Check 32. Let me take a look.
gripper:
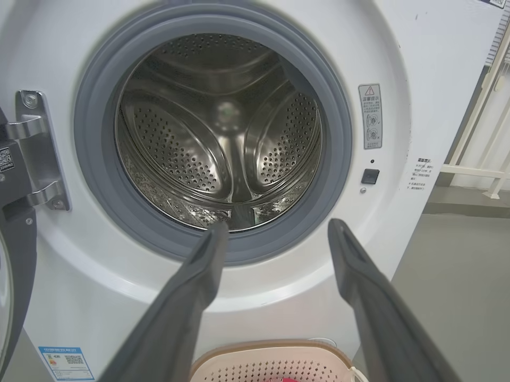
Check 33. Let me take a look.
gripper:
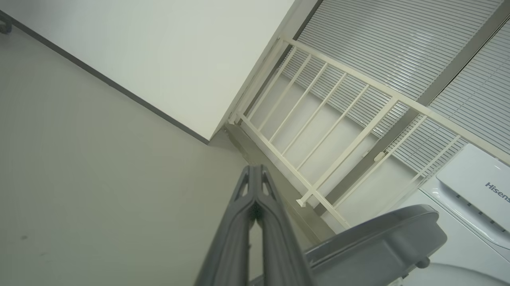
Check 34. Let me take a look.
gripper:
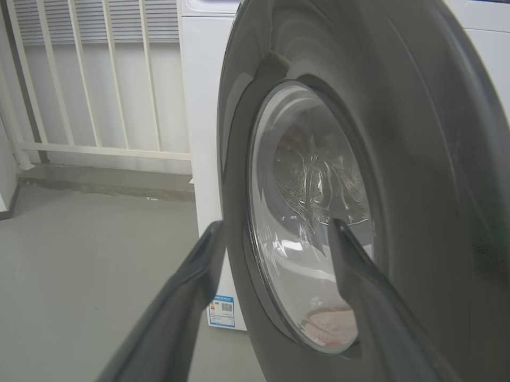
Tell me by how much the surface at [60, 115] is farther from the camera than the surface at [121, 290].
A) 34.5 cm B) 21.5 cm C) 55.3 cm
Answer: C
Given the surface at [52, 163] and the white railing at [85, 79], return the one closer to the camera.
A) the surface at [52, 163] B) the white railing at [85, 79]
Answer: B
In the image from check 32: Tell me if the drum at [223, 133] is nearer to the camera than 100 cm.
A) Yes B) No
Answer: A
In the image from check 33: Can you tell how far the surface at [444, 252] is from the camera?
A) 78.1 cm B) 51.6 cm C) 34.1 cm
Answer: C
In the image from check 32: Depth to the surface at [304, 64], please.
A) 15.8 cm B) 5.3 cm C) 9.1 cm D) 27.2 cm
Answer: D
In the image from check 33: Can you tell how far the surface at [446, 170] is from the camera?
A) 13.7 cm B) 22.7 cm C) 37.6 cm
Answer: C
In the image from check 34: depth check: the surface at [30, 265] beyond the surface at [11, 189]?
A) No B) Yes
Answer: A
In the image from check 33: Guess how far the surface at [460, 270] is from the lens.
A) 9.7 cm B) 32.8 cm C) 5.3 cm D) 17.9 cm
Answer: B
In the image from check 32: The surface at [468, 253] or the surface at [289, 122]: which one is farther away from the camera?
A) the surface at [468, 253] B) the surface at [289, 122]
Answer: A
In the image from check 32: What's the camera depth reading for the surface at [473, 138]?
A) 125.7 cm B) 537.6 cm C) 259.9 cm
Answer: A
